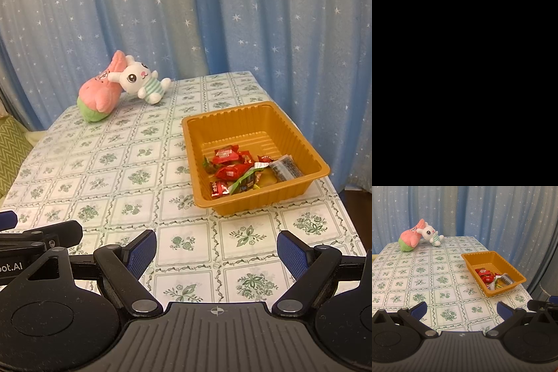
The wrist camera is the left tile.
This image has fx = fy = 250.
I'm about to grab the orange plastic tray located at (291, 131). How wide is it? About 8.6 inches.
Range to the patterned tablecloth located at (111, 178)? It's 20.7 inches away.
farther from camera: the orange plastic tray located at (291, 131) or the white bunny plush located at (141, 80)? The white bunny plush is farther.
